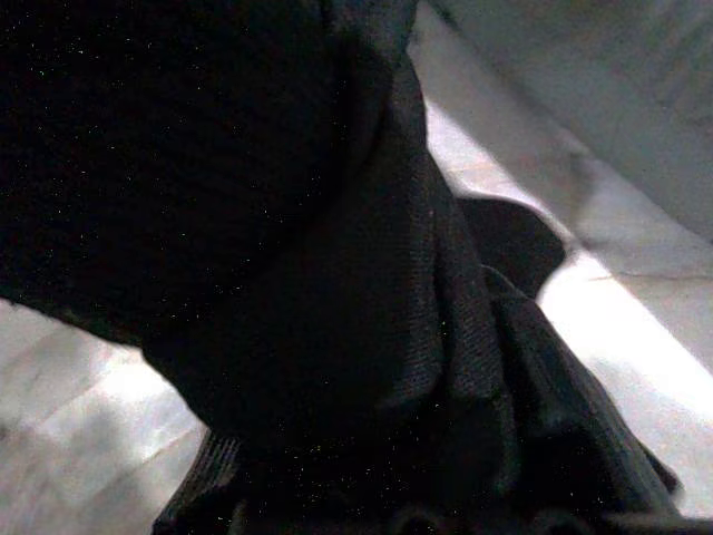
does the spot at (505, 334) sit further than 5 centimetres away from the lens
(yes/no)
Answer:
yes
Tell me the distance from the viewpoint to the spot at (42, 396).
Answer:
68.8 centimetres
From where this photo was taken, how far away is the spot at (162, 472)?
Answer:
62.6 centimetres
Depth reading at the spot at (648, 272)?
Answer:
61.4 centimetres
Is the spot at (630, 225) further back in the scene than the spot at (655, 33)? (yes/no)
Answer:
yes
